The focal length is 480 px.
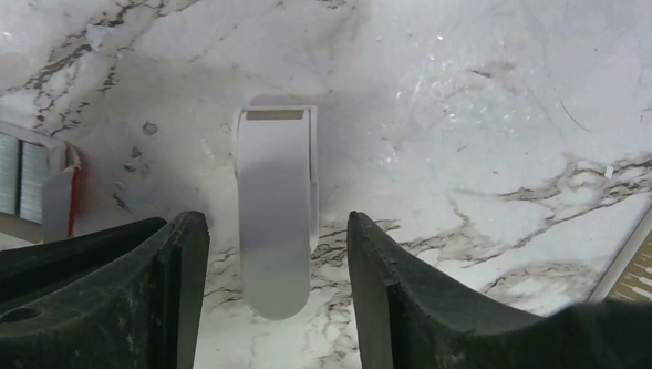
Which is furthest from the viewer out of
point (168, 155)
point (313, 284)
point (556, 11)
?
point (313, 284)

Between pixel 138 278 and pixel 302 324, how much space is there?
13.5 cm

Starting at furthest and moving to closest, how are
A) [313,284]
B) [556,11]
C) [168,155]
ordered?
[313,284]
[168,155]
[556,11]

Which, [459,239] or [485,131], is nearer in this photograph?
[485,131]

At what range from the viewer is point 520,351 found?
0.044 metres

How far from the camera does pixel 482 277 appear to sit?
0.669 ft

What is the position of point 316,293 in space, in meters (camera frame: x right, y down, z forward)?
(-0.005, 0.046, 0.208)

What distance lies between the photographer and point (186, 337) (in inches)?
4.73

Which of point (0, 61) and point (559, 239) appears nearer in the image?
point (0, 61)

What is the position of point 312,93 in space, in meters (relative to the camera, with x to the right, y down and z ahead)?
(-0.005, -0.032, 0.168)

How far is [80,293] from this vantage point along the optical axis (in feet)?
0.273

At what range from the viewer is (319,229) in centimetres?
19.3

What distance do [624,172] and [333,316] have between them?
0.127 meters

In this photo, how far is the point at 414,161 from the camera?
180mm

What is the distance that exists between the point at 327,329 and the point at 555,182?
112 mm

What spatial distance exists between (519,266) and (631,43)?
9.1 centimetres

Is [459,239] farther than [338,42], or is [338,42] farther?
[459,239]

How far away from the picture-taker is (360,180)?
18.4 cm

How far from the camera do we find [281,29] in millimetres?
158

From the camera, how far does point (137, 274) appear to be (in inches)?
3.60

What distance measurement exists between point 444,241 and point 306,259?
6.6 centimetres

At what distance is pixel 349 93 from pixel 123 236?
9.6 centimetres

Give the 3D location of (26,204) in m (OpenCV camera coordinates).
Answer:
(-0.118, 0.008, 0.180)
